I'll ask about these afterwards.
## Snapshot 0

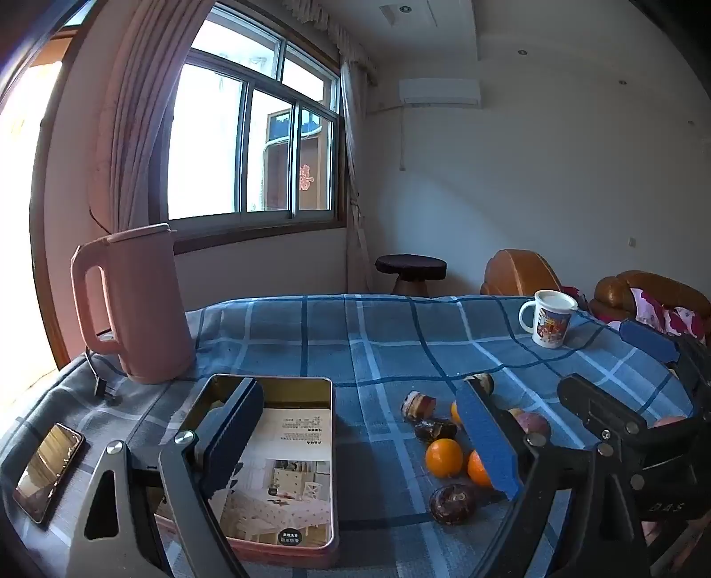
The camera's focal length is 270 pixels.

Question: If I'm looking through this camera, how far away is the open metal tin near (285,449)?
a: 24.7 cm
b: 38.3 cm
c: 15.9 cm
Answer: a

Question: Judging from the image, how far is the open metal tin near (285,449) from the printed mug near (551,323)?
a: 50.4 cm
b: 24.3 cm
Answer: a

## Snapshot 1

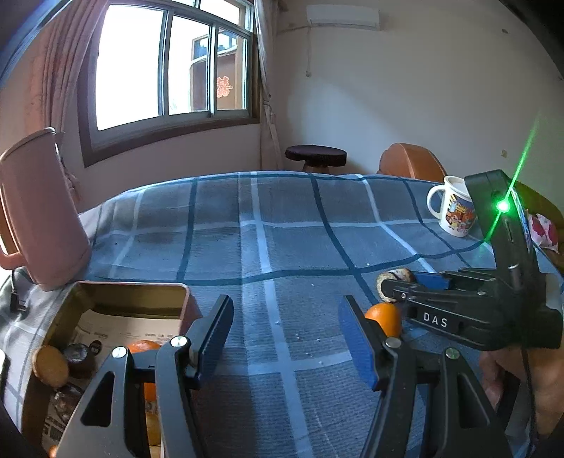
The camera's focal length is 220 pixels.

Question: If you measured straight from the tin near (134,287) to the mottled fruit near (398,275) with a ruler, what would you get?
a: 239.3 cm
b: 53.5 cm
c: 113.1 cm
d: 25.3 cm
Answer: d

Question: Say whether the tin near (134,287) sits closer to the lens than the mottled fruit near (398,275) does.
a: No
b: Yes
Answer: b

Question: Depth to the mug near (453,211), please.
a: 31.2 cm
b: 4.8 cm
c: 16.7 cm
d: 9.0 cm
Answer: a

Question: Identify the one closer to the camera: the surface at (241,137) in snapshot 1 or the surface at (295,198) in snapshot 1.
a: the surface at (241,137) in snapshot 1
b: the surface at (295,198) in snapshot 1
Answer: b

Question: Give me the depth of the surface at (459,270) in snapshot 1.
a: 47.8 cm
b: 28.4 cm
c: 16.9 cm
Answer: c

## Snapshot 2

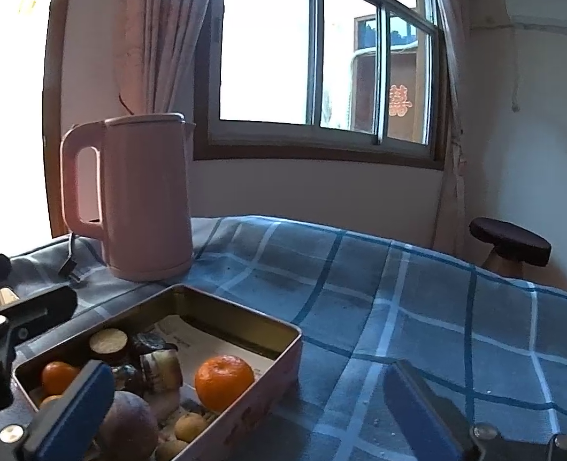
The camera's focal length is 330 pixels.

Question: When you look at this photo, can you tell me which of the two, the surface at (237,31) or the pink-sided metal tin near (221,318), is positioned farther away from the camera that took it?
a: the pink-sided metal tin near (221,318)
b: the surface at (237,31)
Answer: b

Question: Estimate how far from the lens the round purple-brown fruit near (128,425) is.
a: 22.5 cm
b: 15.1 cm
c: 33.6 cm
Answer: b

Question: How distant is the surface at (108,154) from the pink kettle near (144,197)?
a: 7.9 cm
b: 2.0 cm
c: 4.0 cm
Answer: a

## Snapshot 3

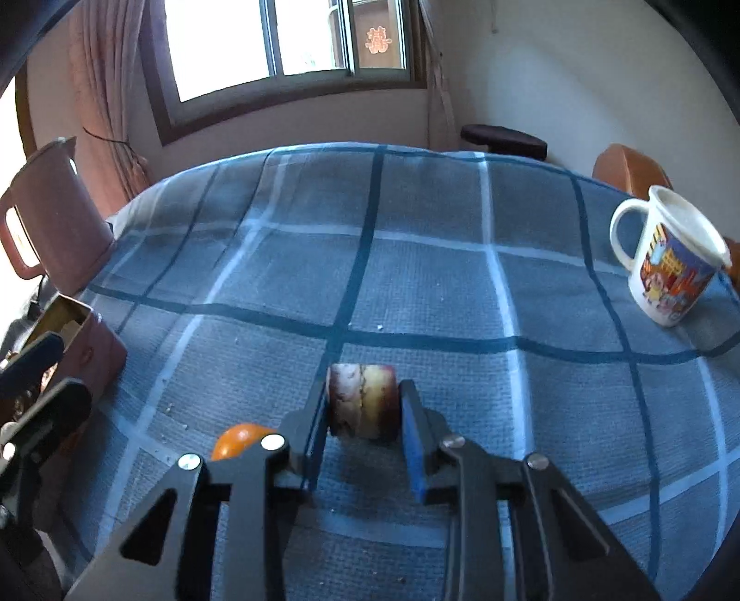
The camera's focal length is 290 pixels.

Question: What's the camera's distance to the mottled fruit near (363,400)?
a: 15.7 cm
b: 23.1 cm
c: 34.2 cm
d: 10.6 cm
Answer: d

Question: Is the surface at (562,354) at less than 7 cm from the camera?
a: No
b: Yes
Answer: a

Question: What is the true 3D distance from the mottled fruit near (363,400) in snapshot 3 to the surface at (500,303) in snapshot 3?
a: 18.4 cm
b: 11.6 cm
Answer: b

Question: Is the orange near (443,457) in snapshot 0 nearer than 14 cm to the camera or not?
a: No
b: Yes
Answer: a

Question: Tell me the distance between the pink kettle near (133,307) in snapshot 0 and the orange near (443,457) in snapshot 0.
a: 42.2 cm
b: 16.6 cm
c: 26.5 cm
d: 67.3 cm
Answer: a

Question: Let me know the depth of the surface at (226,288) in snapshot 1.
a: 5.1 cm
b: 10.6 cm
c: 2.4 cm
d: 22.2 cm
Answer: d

